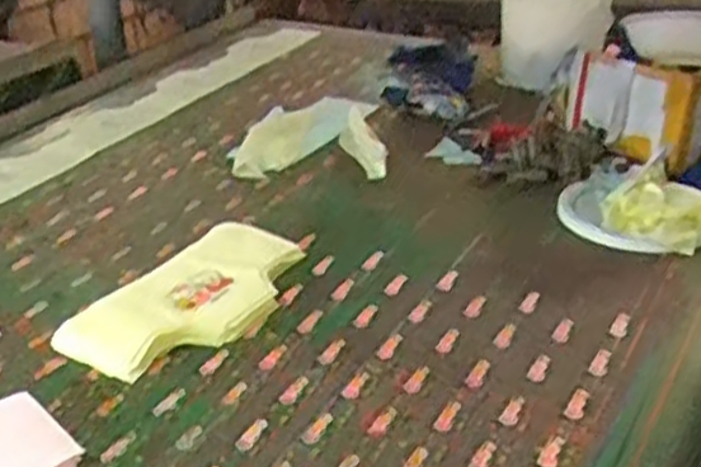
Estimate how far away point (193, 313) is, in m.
1.032
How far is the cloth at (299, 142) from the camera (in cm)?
144.2
